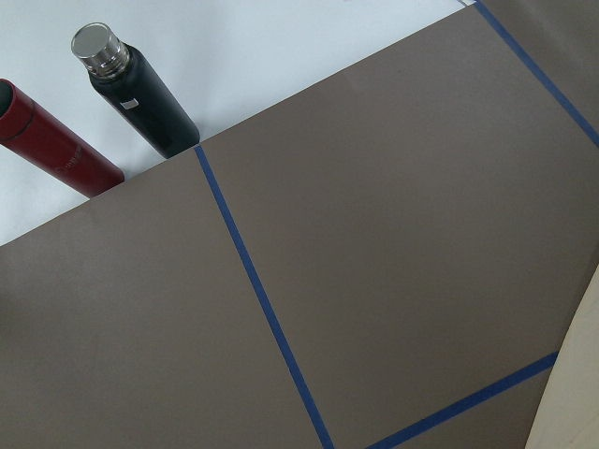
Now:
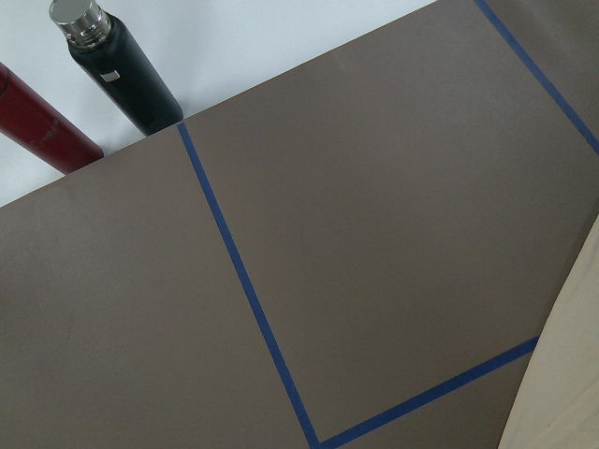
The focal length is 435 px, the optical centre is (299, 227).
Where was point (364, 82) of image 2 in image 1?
[375, 100]
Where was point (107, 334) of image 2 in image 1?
[130, 353]
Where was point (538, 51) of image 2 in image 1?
[549, 64]
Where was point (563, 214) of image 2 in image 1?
[580, 227]
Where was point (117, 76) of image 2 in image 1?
[136, 103]
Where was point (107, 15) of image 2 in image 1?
[125, 46]
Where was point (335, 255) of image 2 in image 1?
[351, 273]
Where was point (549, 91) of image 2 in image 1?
[562, 103]
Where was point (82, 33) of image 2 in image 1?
[103, 65]
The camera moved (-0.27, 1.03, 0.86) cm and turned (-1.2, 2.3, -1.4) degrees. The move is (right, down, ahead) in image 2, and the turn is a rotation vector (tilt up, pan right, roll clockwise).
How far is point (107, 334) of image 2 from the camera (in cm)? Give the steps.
In image 1: (130, 353)
Lens distortion: small
Without the rotation = (130, 353) rotated by (1.2, -2.3, 1.4) degrees = (108, 341)
Shift in y = 341 - 334 = 7 px, too small to triangulate
Depth: about 46.8 cm
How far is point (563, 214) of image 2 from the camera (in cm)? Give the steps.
In image 1: (580, 227)
Lens distortion: small
Without the rotation = (580, 227) rotated by (1.2, -2.3, 1.4) degrees = (556, 224)
Shift in y = 224 - 214 = 10 px
Pixels from centre = 224 - 227 = -3 px
Depth = (focal length * move down - pixels from centre * move ahead) / shift = (435 * 1.03 - (-3) * 0.86) / 10 = (448.05 - (-2.58)) / 10 = 450.63 / 10 = 45.1 cm
